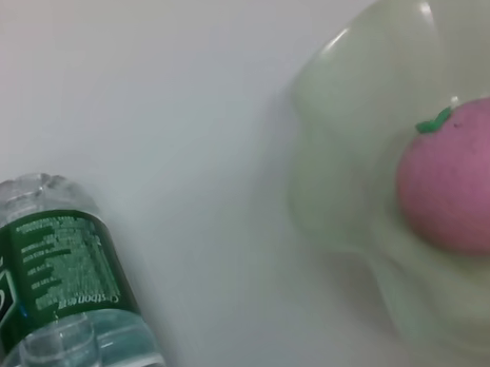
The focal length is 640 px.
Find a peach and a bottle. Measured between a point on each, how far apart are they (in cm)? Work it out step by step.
Peach: at (472, 173), depth ~ 24.4 cm
Bottle: at (72, 330), depth ~ 23.0 cm
Gap in the image plane ~ 16.0 cm
Depth gap = 24.4 - 23.0 = 1.4 cm
Distance = sqrt(gap in the image plane**2 + depth gap**2) = sqrt(16.0**2 + 1.4**2) = 16.1 cm
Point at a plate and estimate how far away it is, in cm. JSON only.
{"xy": [347, 77], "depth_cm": 29.5}
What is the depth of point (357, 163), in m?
0.29
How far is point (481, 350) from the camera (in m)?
0.26
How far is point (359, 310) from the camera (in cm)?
27.8
